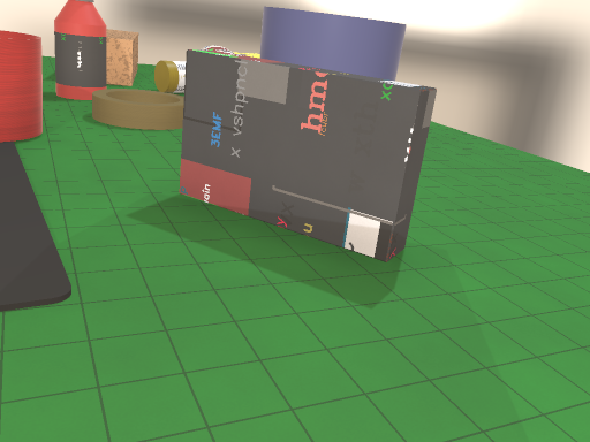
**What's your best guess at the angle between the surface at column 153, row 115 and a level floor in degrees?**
90°

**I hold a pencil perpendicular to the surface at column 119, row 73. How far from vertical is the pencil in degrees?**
90°

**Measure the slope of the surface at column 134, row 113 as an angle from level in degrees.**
90°

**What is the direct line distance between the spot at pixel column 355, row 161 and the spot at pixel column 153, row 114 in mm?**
310mm

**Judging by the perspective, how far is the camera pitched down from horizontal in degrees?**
20°

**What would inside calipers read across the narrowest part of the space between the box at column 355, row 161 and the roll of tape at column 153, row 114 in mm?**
187mm

